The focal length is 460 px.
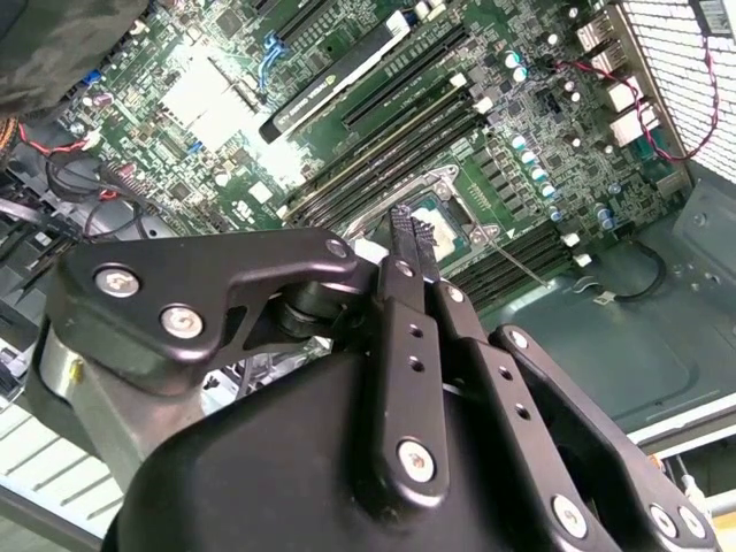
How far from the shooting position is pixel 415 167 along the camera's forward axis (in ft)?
0.993

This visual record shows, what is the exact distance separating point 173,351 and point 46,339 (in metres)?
0.026

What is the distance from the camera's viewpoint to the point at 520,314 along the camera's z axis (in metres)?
0.350

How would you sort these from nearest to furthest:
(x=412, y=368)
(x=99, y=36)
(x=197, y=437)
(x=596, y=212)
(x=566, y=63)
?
(x=197, y=437), (x=412, y=368), (x=99, y=36), (x=566, y=63), (x=596, y=212)

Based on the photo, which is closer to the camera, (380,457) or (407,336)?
(380,457)

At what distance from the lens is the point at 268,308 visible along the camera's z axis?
0.109m

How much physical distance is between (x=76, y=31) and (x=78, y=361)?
0.667 ft

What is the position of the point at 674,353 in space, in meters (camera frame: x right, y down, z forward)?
(0.164, 0.043, 0.240)

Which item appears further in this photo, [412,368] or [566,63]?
[566,63]

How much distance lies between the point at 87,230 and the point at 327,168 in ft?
0.582

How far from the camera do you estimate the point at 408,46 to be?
0.267 metres

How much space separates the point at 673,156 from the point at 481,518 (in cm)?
28.6

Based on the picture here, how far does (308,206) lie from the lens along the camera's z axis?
0.318 m

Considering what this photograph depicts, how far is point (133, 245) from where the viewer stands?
3.15 inches

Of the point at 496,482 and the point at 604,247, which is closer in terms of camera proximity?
the point at 496,482

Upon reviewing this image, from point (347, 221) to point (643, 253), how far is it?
20.4 cm

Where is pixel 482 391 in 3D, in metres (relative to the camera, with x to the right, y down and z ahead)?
(0.022, 0.023, 0.088)

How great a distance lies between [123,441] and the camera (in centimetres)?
6.5

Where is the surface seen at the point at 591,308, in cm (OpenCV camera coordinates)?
(15.3, 2.4, 30.8)

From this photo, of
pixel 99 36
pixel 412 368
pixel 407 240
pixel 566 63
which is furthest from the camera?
pixel 566 63

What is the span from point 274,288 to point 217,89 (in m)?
0.228

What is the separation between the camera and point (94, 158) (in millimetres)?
312

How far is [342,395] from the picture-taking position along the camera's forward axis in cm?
7.8
